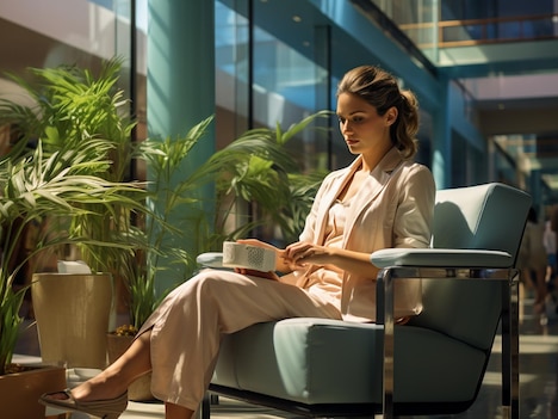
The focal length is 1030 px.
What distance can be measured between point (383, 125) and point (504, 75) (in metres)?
12.5

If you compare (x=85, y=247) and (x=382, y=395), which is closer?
(x=382, y=395)

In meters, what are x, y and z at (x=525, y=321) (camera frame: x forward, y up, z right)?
(10.34, -1.13, 2.48)

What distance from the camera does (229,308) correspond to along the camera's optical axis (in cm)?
299

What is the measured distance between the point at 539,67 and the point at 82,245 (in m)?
10.8

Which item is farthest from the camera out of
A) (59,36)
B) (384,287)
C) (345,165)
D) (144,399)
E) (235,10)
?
(345,165)

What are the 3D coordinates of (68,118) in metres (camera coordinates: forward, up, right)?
(4.83, 0.43, -0.99)

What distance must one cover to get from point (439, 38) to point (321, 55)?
4.68 m

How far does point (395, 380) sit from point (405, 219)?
19.6 inches

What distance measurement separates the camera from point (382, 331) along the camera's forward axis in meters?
2.85

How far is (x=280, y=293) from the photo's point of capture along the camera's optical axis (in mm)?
3078

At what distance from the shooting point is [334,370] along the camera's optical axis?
2.79 m

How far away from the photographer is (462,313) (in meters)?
3.07

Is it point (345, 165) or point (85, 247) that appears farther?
point (345, 165)

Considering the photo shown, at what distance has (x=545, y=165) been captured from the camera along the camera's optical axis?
688 inches

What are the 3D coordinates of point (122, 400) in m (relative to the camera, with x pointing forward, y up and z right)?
(2.88, -0.54, -0.44)

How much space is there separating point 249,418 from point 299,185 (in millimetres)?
2143

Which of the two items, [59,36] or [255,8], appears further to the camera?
[255,8]

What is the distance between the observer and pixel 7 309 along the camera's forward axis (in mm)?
3169

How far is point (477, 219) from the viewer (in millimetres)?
3263

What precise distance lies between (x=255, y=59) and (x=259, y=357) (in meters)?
5.67

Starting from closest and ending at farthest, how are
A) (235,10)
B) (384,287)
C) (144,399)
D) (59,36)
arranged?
(384,287), (144,399), (59,36), (235,10)

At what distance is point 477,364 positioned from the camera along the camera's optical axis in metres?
3.05
